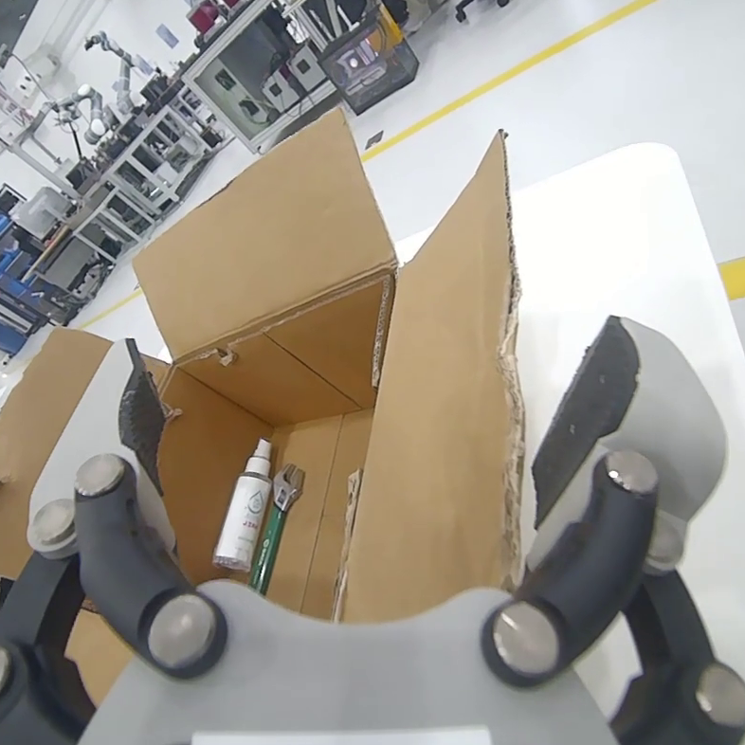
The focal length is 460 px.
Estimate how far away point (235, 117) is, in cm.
360.3
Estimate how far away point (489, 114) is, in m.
1.90
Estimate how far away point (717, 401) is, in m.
0.28
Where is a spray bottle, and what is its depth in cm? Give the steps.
Pixel: (245, 504)
Edges: (229, 569), (265, 440)
Apparent size = √((265 − 229)² + (569 − 440)²) = 134 px
Physical size ≈ 13.2 cm
Distance from the camera = focal length × physical size / apparent size = 460 × 13.2 / 134 = 45.3 cm
